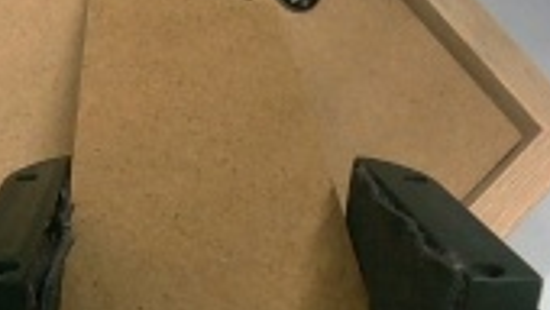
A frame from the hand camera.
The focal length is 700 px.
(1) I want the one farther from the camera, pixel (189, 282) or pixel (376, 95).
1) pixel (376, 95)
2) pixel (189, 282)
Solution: 1
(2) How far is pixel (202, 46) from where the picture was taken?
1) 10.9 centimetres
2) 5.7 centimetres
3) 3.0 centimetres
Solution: 1
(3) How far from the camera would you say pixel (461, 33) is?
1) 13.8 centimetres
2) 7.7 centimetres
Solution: 1
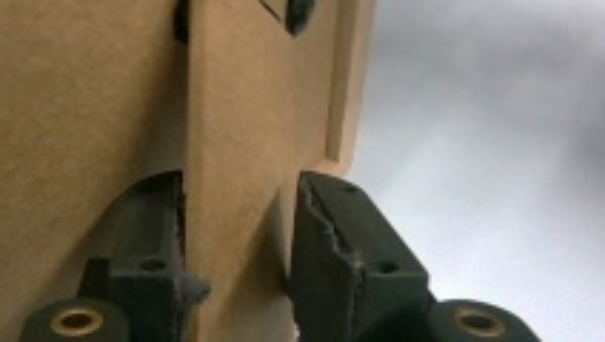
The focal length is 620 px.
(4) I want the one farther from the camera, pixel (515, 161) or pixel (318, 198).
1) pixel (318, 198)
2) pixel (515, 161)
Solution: 2
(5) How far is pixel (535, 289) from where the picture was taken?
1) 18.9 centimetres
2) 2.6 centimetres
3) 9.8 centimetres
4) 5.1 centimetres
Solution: 1
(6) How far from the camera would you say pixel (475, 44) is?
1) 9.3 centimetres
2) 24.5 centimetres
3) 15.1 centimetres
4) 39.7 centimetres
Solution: 2
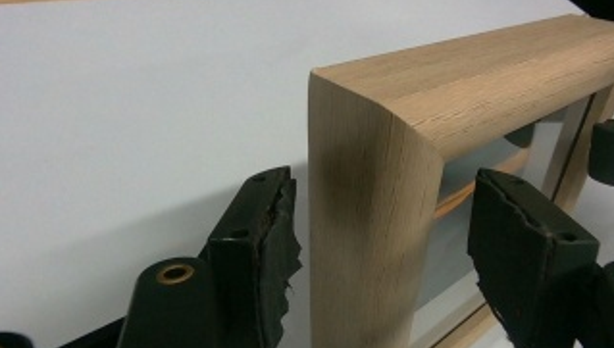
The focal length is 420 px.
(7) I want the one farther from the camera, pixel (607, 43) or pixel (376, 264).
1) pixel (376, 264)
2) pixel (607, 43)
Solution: 2
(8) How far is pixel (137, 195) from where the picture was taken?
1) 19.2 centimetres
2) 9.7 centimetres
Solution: 1
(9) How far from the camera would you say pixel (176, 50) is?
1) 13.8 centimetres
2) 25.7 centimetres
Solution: 2
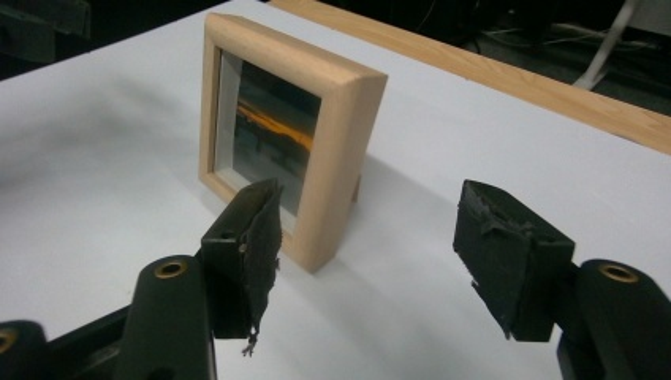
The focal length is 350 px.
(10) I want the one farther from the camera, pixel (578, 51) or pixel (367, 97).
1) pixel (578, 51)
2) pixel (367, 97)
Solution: 1
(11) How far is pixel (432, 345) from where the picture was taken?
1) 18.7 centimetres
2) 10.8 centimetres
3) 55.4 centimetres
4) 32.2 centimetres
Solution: 1
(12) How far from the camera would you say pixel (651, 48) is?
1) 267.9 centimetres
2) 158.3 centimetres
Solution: 2
